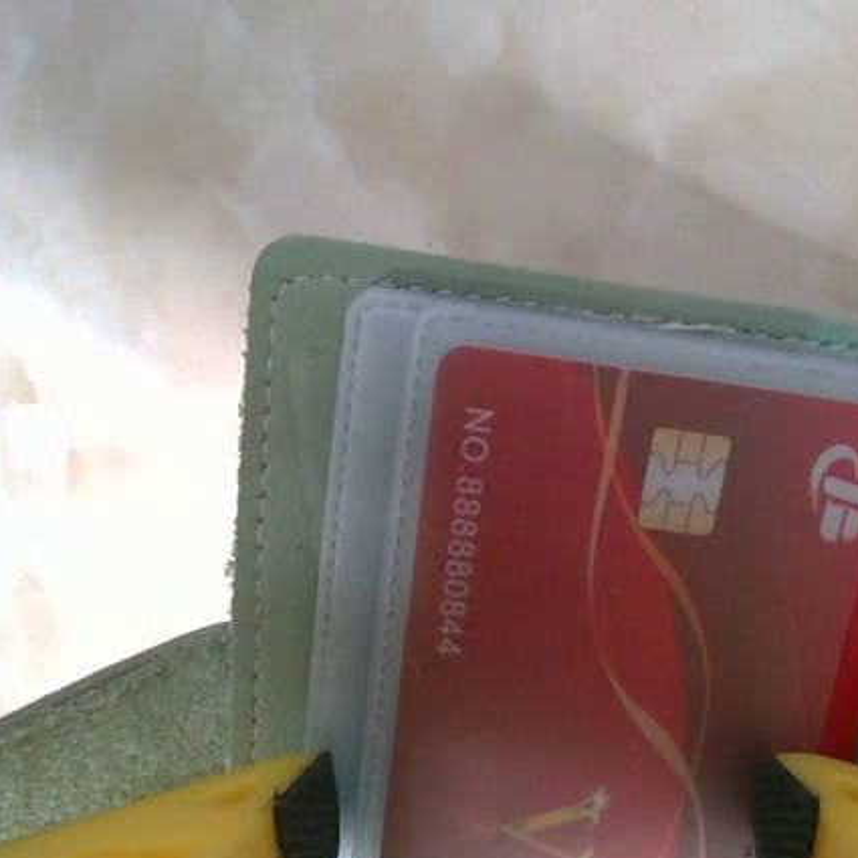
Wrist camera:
Prompt: Left or right: in which direction does the chip at (685, 481) need to move to be horizontally centred, with the camera kept still?
Response: left

Prompt: From the camera's view, compared with the chip at (685, 481), is the card holder at (285, 465) right or left?
Response: left

Prompt: Quick one: down or up in the image to get the gripper clear of the chip at (685, 481)?
Response: down

